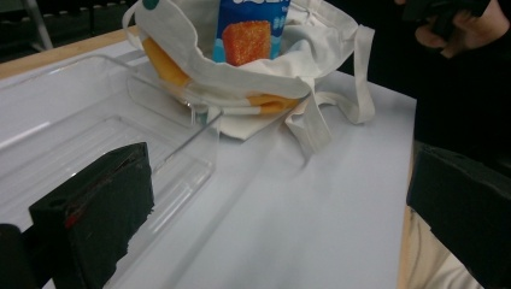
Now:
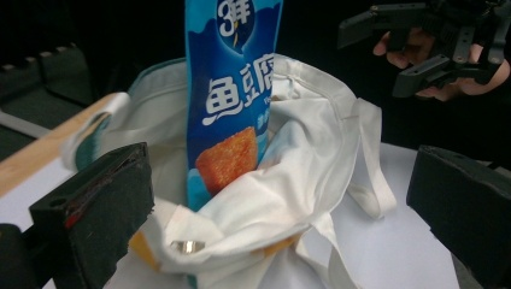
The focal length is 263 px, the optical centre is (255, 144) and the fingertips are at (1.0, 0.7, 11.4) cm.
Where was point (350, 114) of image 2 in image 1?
[350, 37]
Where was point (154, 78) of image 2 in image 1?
out of view
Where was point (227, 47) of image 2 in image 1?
out of view
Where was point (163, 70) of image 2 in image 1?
out of view
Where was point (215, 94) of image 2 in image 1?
out of view
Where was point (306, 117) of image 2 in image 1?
[315, 37]
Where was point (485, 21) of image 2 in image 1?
out of view
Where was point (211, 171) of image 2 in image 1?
[232, 47]
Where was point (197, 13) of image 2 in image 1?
out of view
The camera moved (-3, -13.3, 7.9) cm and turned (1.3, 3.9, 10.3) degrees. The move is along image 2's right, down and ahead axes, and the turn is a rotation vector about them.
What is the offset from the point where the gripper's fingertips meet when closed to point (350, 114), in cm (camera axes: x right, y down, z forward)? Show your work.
Same point in image 1: (350, 37)
Lens distortion: small
Corrected for the turn = (350, 37) rotated by (-1.3, -3.9, -10.3) degrees = (310, 33)
Shift in y = 33 - 114 = -81 px
Pixels from centre = 33 - 144 = -111 px
Depth = (focal length * move down - pixels from centre * move ahead) / shift = (263 * (-13.3) - (-111) * 7.9) / (-81) = (-3497.9 - (-876.9)) / (-81) = -2621 / (-81) = 32.4 cm
Right of the camera = (x - centre x) * depth / focal length = (350 - 255) * 32.4 / 263 = 11.7 cm
Down from the camera = (y - centre y) * depth / focal length = (114 - 144) * 32.4 / 263 = -3.7 cm
Offset = (right, down, depth) - fingertips = (11.7, -3.7, 32.4) - (1.0, 0.7, 11.4) = (10.7, -4.4, 21.0) cm
Between the fingers? no
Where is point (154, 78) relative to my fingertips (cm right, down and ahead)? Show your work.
Same point in image 1: out of view, so can't triangulate
Estimated depth ≈ 23.7 cm
Right of the camera = (x - centre x) * depth / focal length = (154 - 255) * 23.7 / 263 = -9.1 cm
Down from the camera = (y - centre y) * depth / focal length = (78 - 144) * 23.7 / 263 = -5.9 cm
Offset = (right, down, depth) - fingertips = (-9.1, -5.9, 23.7) - (1.0, 0.7, 11.4) = (-10.1, -6.6, 12.3) cm
Between the fingers? no
